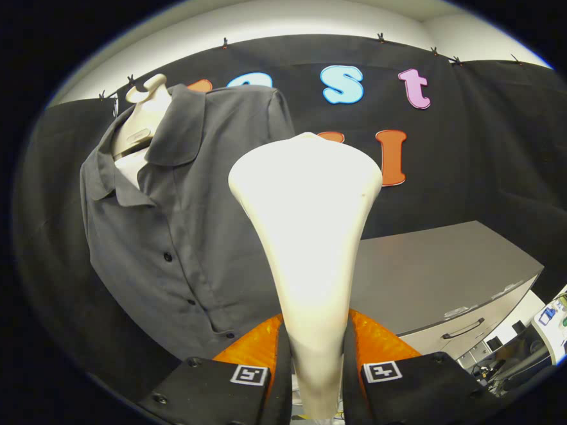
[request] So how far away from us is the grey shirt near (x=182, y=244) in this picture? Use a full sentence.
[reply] Relative to the camera, the grey shirt near (x=182, y=244) sits at a depth of 288 millimeters.
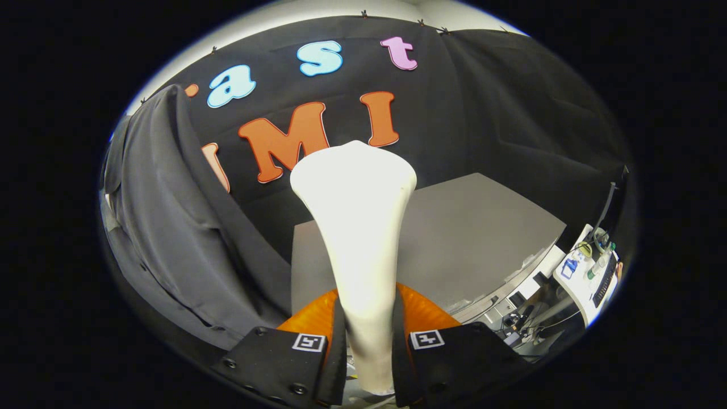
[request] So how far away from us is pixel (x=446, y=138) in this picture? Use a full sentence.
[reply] Relative to the camera, pixel (x=446, y=138) sits at a depth of 998 millimeters.
